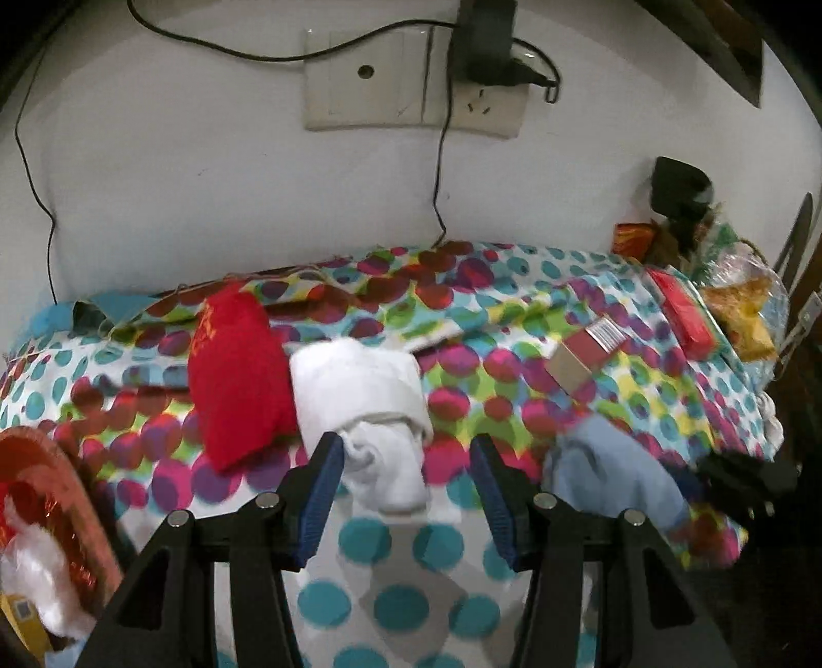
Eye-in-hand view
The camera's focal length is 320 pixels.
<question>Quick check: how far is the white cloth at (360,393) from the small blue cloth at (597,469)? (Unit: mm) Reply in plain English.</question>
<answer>Straight line: 111 millimetres.</answer>
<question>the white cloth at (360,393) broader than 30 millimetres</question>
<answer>yes</answer>
